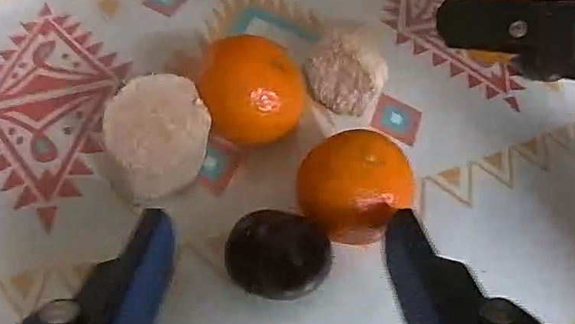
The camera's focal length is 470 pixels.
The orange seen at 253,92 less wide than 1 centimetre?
no
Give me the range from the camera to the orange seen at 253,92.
Depth: 13.8 centimetres.
